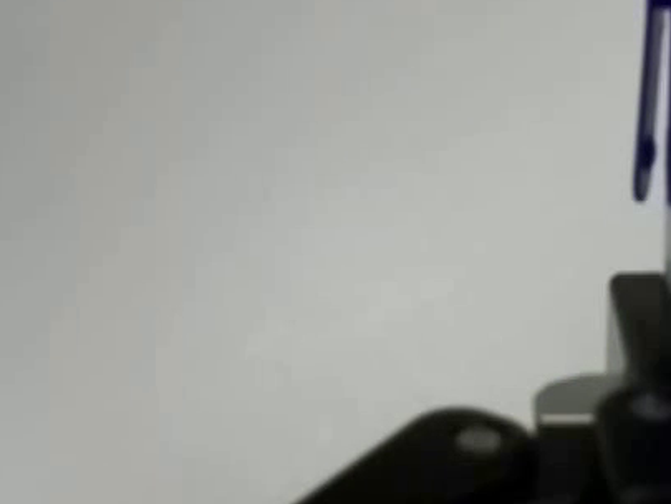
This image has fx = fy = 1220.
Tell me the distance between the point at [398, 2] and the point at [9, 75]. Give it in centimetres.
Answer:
Estimated: 9.8 cm.
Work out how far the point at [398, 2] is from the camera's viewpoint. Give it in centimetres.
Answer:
Maybe 31.6 cm.
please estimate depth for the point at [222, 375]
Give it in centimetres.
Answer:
Its depth is about 28.4 cm.
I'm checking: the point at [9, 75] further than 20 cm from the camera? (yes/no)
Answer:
Yes.
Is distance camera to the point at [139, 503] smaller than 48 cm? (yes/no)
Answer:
Yes.
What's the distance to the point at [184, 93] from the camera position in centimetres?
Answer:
I'd say 30.9 cm.
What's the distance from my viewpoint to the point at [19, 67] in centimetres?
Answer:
Its depth is about 31.2 cm.
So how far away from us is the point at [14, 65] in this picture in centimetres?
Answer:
Close to 31.2 cm.
